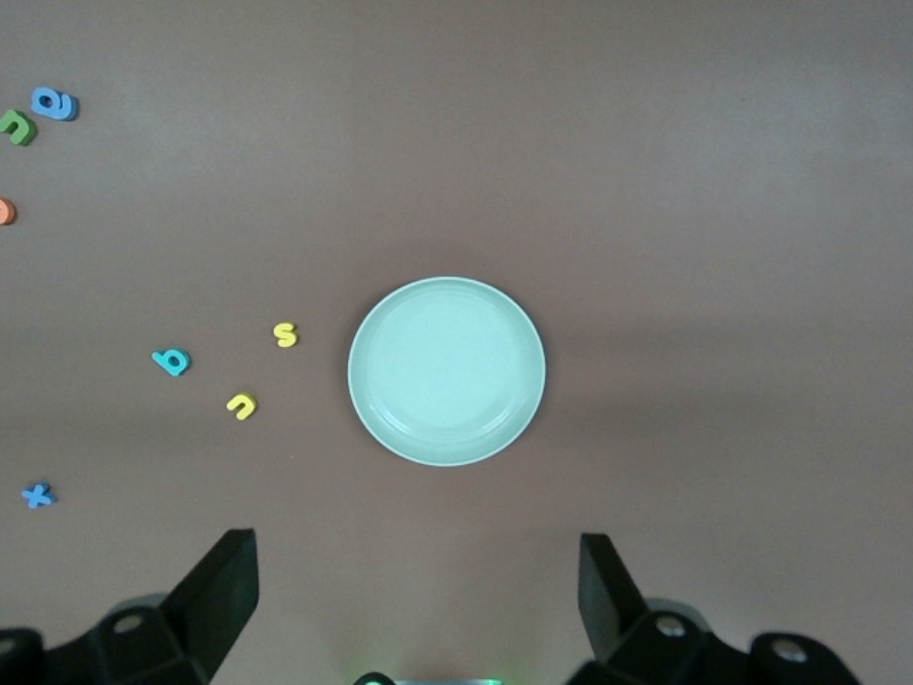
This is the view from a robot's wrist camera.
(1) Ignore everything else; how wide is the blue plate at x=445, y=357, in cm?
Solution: I'd estimate 19.8 cm.
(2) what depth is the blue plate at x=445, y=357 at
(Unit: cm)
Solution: 57.5 cm.
